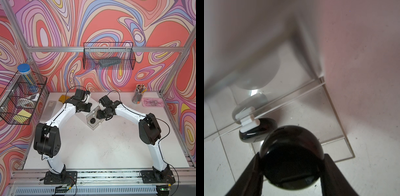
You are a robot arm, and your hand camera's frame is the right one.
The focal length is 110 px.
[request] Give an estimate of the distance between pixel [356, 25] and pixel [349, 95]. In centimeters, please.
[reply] 7.9 cm
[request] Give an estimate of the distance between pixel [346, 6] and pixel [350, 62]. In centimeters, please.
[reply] 6.4 cm
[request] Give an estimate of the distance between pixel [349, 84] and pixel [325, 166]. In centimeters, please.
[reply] 10.0 cm
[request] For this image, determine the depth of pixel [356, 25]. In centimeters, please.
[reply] 13.9 cm
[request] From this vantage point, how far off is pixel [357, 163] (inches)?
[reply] 5.8 in
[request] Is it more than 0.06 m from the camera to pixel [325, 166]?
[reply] yes
